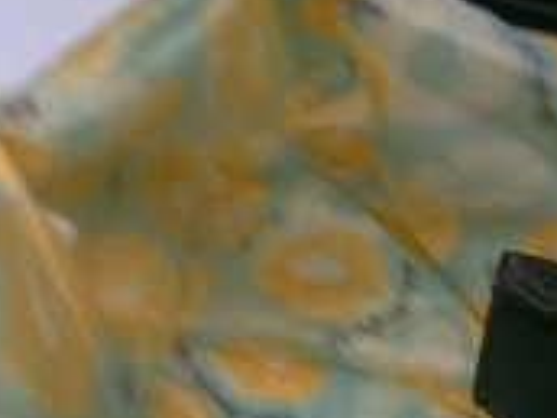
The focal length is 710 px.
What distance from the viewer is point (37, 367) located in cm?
13.7

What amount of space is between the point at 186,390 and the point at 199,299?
0.108 ft

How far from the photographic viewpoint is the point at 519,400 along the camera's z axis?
91mm

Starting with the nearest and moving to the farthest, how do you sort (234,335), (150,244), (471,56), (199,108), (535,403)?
1. (535,403)
2. (199,108)
3. (471,56)
4. (150,244)
5. (234,335)

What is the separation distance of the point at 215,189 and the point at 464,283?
0.097 metres

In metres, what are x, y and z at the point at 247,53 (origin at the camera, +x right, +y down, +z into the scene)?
(-0.009, -0.041, 0.190)

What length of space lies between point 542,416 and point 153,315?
142 millimetres

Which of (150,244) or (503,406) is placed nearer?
(503,406)

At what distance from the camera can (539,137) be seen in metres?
0.221

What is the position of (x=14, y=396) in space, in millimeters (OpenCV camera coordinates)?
(-55, 39, 138)

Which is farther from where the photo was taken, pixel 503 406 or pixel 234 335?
pixel 234 335

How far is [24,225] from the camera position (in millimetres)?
127

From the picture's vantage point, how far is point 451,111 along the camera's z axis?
21.6 cm

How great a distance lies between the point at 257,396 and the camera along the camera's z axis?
23.9 centimetres

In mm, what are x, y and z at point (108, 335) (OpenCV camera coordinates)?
(-31, 23, 123)

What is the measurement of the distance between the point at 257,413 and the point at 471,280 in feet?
0.309

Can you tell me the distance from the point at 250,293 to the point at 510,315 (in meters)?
0.168

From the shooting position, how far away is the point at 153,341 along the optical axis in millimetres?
208

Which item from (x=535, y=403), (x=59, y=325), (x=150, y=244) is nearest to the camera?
(x=535, y=403)

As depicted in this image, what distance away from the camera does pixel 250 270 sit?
10.29 inches

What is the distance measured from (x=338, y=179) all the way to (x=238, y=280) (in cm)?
5.7

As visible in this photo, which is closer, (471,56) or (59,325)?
(59,325)

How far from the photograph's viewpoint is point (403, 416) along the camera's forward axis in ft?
0.774
